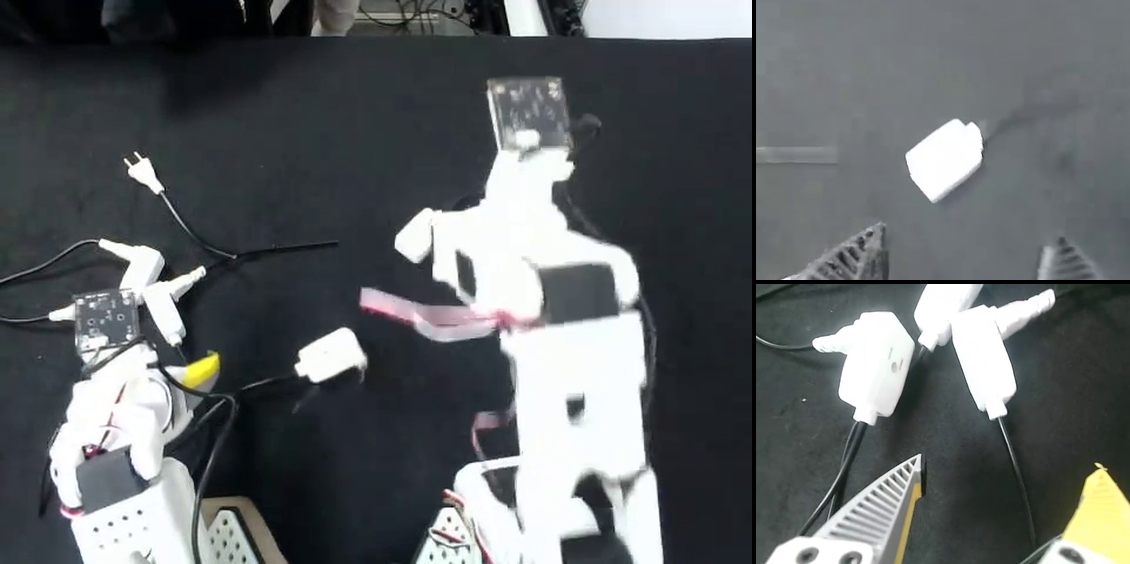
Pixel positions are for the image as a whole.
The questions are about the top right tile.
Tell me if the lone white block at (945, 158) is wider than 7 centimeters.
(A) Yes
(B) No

(B) No

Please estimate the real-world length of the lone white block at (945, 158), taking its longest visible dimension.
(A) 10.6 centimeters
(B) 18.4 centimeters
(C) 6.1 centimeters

(C) 6.1 centimeters

